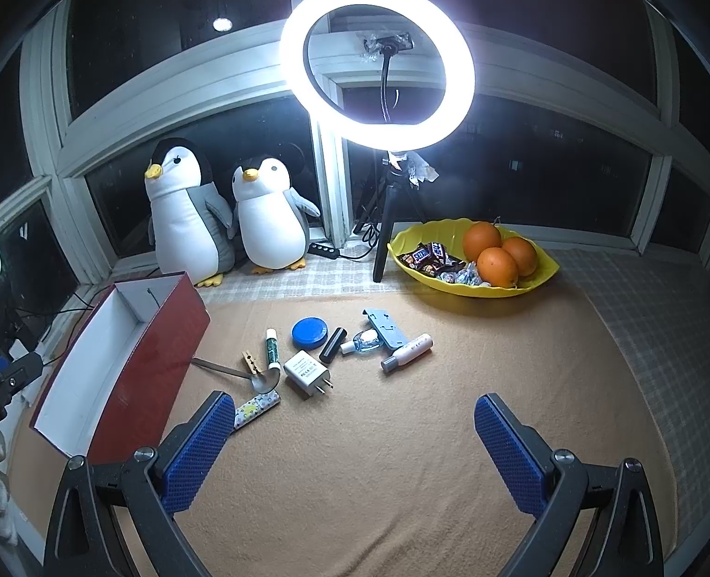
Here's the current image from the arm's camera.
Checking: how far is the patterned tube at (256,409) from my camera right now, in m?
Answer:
0.295m
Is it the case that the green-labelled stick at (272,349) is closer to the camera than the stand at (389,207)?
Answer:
Yes
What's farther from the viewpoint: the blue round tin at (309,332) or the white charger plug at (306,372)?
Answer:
The blue round tin
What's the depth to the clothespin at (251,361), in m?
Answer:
0.352m
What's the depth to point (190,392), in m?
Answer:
0.324m
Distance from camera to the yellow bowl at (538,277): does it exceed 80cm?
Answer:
No
